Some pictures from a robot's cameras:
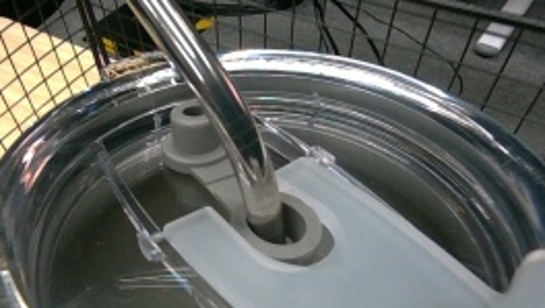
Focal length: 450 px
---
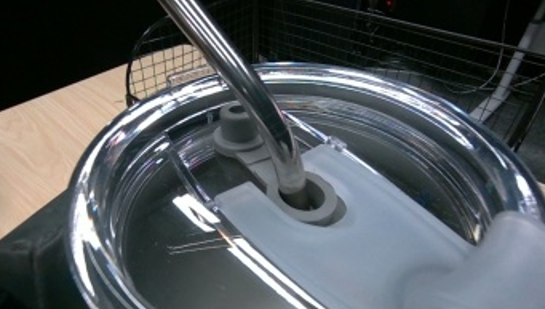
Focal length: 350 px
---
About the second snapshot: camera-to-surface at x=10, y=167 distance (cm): 41.0
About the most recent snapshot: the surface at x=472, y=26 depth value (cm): 157.1
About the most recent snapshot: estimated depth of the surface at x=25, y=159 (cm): 42.2
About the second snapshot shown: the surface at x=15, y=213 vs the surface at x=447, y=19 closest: surface at x=15, y=213
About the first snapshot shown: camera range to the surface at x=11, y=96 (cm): 37.0
